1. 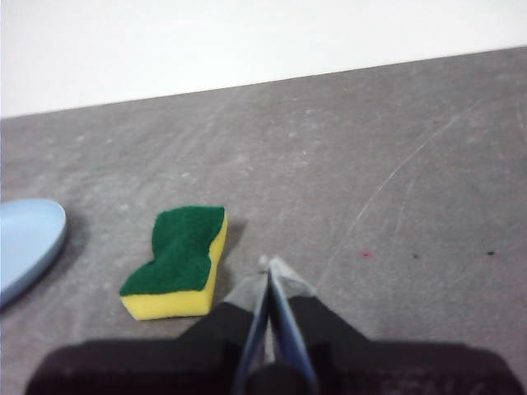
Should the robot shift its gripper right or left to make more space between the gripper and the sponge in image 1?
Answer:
right
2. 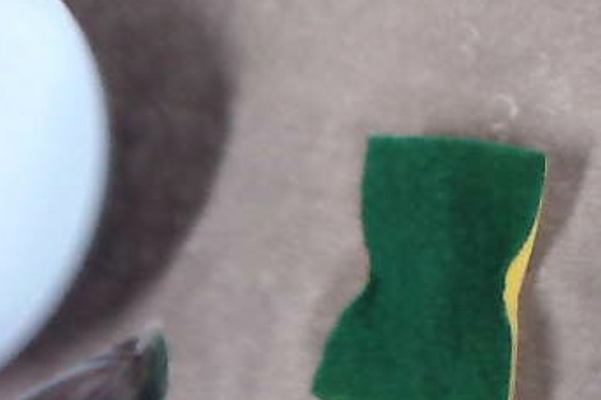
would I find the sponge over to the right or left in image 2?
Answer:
right
